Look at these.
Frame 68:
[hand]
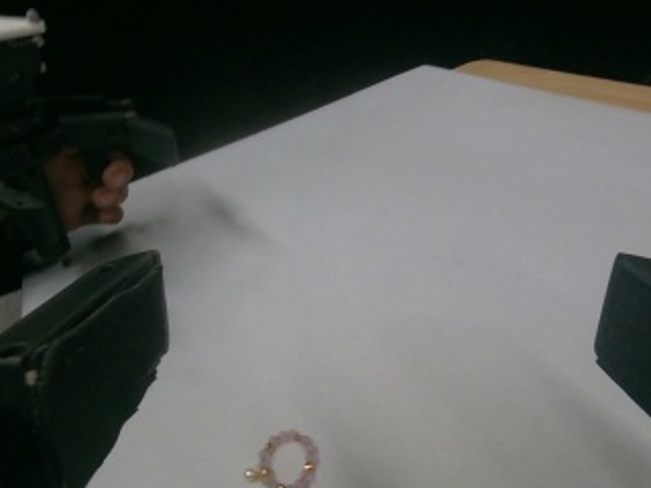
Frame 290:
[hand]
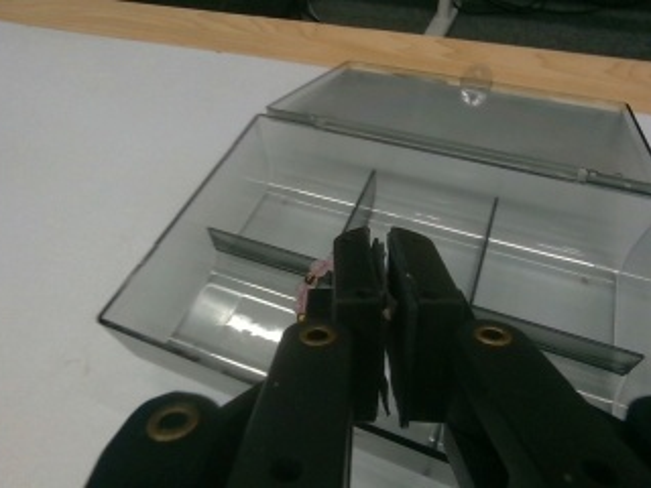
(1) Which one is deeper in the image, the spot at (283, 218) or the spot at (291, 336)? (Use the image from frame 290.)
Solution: the spot at (283, 218)
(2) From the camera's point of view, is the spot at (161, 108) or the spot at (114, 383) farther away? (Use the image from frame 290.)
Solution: the spot at (161, 108)
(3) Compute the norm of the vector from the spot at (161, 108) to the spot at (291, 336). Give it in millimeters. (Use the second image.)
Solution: ~282 millimeters
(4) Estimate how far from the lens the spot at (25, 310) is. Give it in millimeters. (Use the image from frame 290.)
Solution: ~217 millimeters
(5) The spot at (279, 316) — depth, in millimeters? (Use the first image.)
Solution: ~269 millimeters
